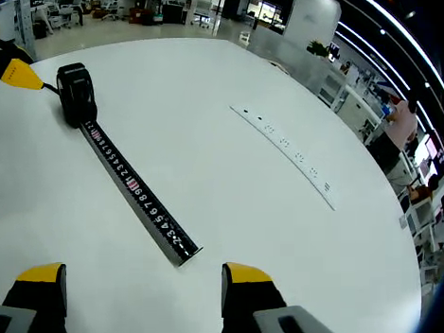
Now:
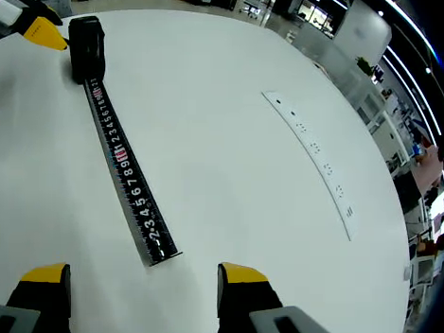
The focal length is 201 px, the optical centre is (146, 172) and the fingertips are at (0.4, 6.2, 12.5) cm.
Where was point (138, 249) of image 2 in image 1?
[166, 255]
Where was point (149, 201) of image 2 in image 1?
[166, 217]
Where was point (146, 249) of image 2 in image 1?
[174, 253]
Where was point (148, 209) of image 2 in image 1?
[166, 222]
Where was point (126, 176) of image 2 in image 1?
[142, 201]
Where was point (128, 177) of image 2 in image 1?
[144, 201]
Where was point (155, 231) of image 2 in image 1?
[177, 237]
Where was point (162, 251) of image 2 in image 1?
[186, 252]
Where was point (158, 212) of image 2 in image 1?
[175, 223]
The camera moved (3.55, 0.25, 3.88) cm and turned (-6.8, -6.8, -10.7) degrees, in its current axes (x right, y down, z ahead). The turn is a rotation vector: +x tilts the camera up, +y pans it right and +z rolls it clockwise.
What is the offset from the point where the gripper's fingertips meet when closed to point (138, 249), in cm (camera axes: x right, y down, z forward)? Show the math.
Same point in image 1: (166, 255)
Lens distortion: small
Without the rotation = (166, 255) rotated by (6.8, 6.8, 10.7) degrees = (176, 234)
Parallax in x = 176 - 138 = 38 px
Pixels from centre = 176 - 146 = 30 px
Depth = (focal length * move right - pixels from centre * move ahead) / parallax = (201 * 3.55 - 30 * 3.88) / 38 = (713.55 - 116.4) / 38 = 597.15 / 38 = 15.7 cm
Right of the camera: about -0.7 cm
Down from the camera: about 6.3 cm
From the fingertips = (right, down, depth) - fingertips = (-0.7, 6.3, 15.7) - (0.4, 6.2, 12.5) = (-1.1, 0.1, 3.2) cm
Between the fingers? no
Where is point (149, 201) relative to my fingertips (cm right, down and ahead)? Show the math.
Same point in image 1: (166, 217)
Lens distortion: small
Without the rotation = (166, 217) rotated by (6.8, 6.8, 10.7) degrees = (183, 198)
Parallax in x = 183 - 149 = 34 px
Pixels from centre = 183 - 146 = 37 px
Depth = (focal length * move right - pixels from centre * move ahead) / parallax = (201 * 3.55 - 37 * 3.88) / 34 = (713.55 - 143.56) / 34 = 569.99 / 34 = 16.8 cm
Right of the camera = (x - centre x) * depth / focal length = (149 - 146) * 16.8 / 201 = 0.3 cm
Down from the camera = (y - centre y) * depth / focal length = (201 - 172) * 16.8 / 201 = 2.4 cm
From the fingertips = (right, down, depth) - fingertips = (0.3, 2.4, 16.8) - (0.4, 6.2, 12.5) = (-0.1, -3.8, 4.3) cm
Between the fingers? no
